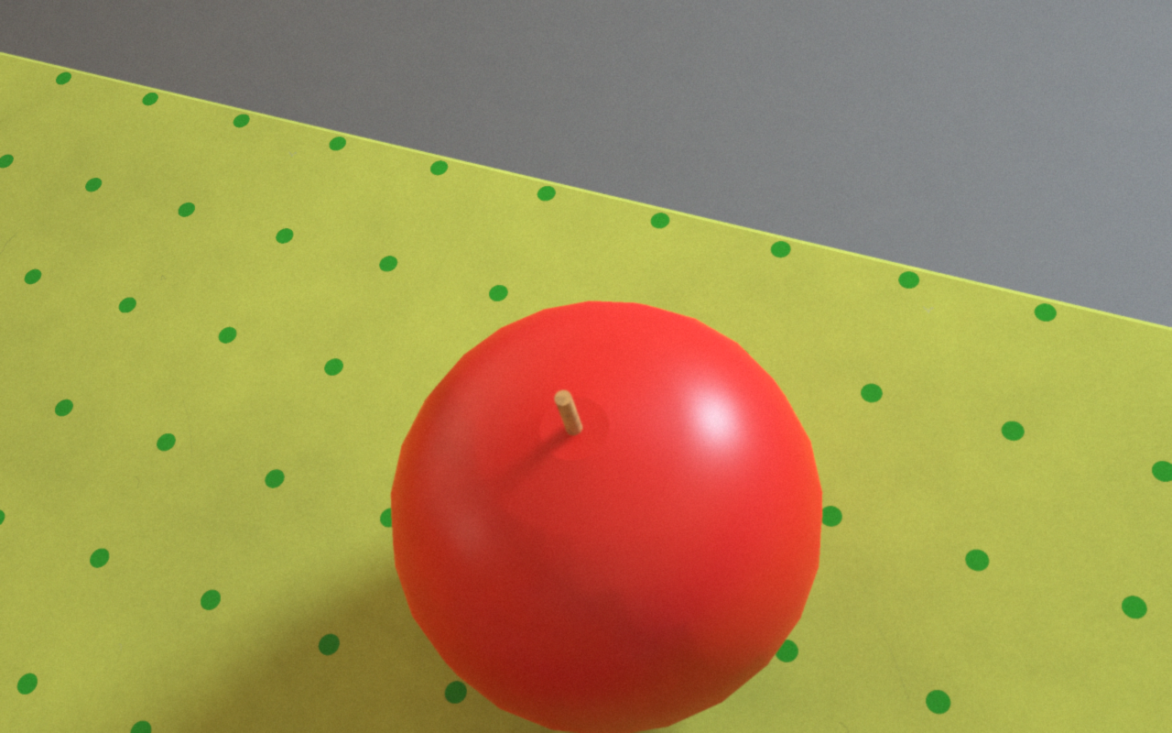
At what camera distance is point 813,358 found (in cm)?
27.5

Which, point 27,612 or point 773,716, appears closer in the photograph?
point 773,716

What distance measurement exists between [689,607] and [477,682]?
0.040 m

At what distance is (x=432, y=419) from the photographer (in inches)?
8.37

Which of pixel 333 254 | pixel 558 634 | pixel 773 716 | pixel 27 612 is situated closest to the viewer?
pixel 558 634

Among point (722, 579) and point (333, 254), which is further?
point (333, 254)

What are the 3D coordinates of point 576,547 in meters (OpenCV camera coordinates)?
(-0.001, 0.027, 0.192)

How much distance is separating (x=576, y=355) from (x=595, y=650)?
0.046m

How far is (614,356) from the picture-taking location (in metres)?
0.205

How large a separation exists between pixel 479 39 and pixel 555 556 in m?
1.192

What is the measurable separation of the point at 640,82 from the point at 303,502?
3.408 feet

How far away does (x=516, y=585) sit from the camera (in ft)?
0.638

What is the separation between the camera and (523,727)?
0.247 metres

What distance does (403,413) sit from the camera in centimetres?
28.5

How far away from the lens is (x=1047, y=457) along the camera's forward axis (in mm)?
257

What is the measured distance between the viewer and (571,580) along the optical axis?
0.631 feet

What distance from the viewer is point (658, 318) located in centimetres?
21.6

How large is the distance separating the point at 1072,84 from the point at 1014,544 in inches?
41.04

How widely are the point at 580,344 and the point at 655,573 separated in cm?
3.9

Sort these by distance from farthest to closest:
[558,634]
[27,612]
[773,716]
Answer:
1. [27,612]
2. [773,716]
3. [558,634]

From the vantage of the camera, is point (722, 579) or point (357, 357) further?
point (357, 357)

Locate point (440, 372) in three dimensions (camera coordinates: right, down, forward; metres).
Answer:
(-0.032, 0.001, 0.288)

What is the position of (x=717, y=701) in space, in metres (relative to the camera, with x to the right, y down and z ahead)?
(0.022, 0.055, 0.212)
